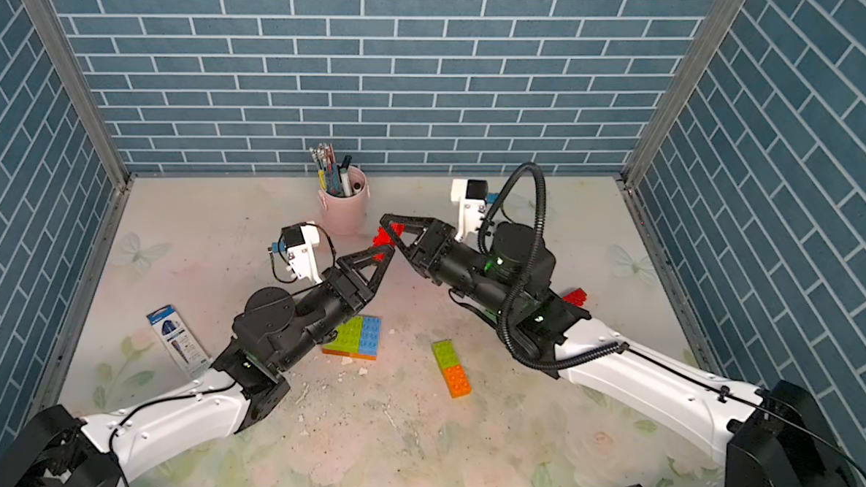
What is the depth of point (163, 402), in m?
0.530
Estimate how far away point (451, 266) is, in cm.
67.6
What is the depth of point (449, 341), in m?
0.966
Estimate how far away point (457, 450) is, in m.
0.854
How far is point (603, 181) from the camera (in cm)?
124.3
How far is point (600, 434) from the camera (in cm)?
87.0
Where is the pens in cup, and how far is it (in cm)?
(332, 177), 103.6 cm
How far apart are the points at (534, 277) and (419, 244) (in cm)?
16.0
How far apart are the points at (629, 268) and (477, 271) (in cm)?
58.6
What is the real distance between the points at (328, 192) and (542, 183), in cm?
55.9
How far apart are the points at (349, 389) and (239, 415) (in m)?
0.353
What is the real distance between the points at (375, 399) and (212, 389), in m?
0.397
